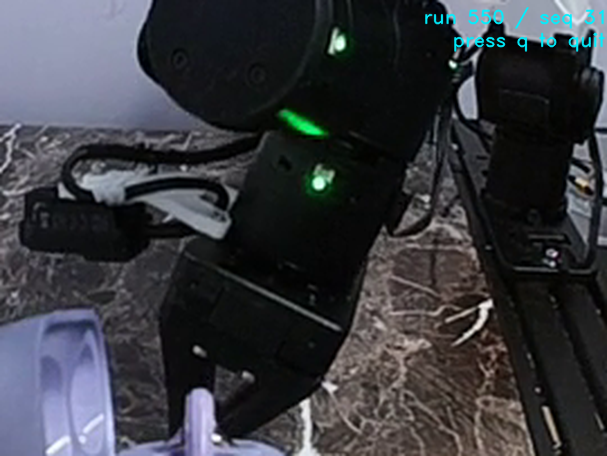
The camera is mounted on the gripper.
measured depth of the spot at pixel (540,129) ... 0.516 meters.
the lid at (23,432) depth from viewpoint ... 0.084 meters.
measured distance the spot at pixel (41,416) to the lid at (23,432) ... 0.003 meters.
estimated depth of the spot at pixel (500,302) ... 0.475 meters.
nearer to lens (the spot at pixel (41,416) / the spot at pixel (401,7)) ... The spot at pixel (41,416).
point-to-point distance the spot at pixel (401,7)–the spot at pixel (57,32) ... 0.594 meters.
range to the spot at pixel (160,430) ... 0.356 meters.
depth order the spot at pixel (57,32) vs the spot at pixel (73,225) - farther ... The spot at pixel (57,32).
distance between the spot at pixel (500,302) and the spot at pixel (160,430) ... 0.231 meters.
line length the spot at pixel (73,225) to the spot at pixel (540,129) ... 0.344 meters.
